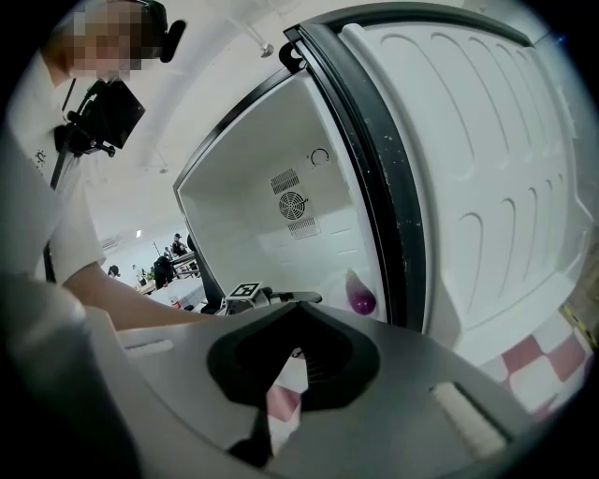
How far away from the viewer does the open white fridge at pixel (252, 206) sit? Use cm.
It's 48.0 cm away.

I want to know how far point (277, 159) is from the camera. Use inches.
Depth: 13.7 in.

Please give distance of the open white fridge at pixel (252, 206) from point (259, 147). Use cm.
They're about 24.3 cm apart.

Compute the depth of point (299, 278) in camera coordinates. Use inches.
20.0 in or so.

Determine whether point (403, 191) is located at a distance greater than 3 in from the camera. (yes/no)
yes

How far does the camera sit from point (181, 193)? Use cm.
Around 30.2 cm.

